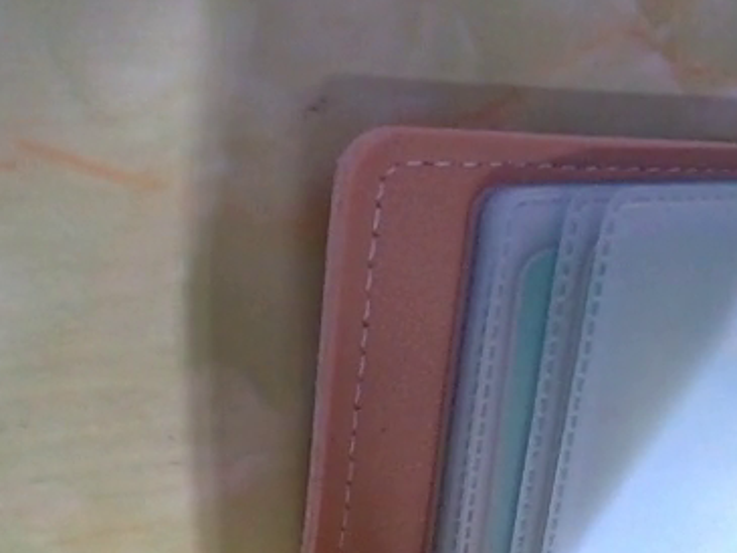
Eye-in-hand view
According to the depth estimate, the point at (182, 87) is 7 centimeters from the camera.
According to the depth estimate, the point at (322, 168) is 8 centimeters from the camera.
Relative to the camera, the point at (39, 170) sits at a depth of 6 centimeters.
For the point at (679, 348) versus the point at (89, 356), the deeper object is the point at (679, 348).
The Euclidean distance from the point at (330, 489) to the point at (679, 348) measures 5 centimeters.
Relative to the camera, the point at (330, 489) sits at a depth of 8 centimeters.
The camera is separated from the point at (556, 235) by 8 centimeters.
